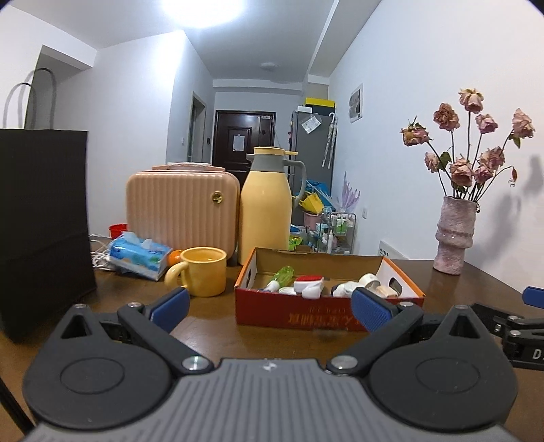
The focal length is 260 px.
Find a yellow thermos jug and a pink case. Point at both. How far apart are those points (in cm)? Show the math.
Yellow thermos jug: at (267, 210), depth ≈ 62.4 cm
Pink case: at (181, 207), depth ≈ 60.4 cm
Offset in the image plane ≈ 21.2 cm
Depth offset = 62.4 - 60.4 = 2.0 cm
Straight-line distance = √(offset in the image plane² + depth offset²) = √(21.2² + 2.0²) = 21.3 cm
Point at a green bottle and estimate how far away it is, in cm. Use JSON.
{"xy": [283, 273], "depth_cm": 56.1}
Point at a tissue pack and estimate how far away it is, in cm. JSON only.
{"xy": [139, 254], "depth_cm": 50.6}
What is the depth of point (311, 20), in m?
2.09
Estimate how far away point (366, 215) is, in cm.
197.8
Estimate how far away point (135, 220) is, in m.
0.60
